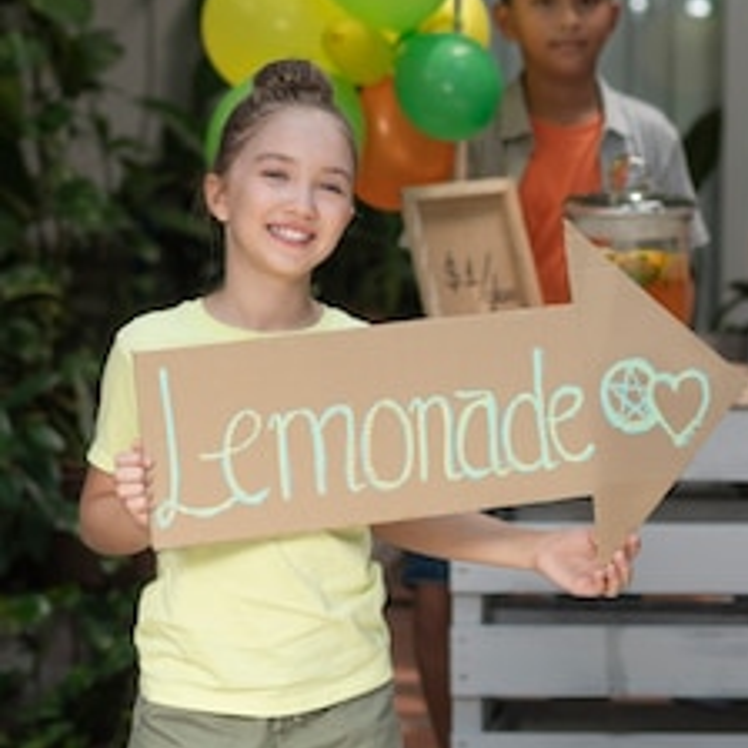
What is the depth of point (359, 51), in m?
5.738
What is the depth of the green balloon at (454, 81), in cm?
558.6
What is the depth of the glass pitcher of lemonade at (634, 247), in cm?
548.0
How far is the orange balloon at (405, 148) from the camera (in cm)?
580.1
